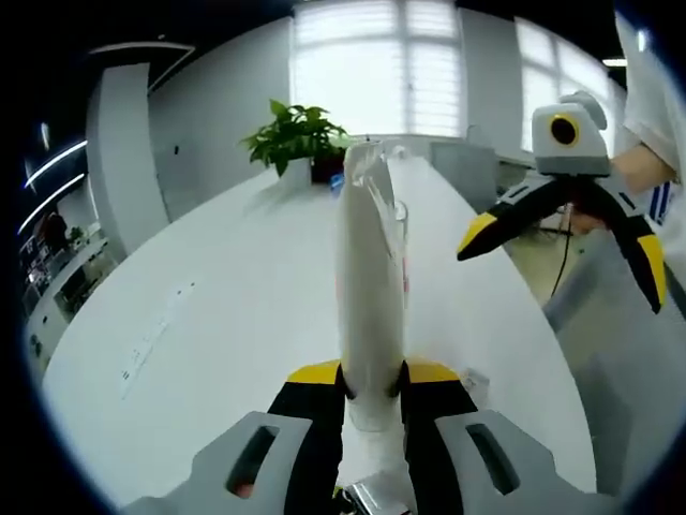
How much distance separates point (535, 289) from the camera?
4.304 ft

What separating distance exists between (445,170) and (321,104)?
136.5 cm

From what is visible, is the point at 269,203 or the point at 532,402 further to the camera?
the point at 269,203

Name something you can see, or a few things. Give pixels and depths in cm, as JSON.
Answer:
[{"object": "potted plant", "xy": [300, 134], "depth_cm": 71.5}, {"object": "white tube", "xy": [370, 268], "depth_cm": 7.2}, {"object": "long white table", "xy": [214, 311], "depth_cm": 28.7}]

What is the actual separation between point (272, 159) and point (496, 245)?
769mm

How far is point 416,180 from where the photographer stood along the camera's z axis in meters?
0.88

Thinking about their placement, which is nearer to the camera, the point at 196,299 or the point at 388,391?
the point at 388,391

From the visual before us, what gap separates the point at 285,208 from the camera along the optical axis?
25.96 inches

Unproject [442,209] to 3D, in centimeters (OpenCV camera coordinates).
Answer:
(20.9, -14.7, 57.8)

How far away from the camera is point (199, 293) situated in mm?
324

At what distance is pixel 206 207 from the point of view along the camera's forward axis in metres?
0.84

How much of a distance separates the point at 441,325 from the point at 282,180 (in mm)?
791

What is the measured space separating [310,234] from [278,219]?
0.538 feet

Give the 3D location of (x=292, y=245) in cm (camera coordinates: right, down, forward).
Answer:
(-14.9, -3.9, 44.9)

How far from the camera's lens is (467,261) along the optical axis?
368 millimetres

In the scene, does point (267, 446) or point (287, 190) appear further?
point (287, 190)

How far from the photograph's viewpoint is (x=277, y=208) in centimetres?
66.4

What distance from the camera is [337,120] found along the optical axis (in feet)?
5.96
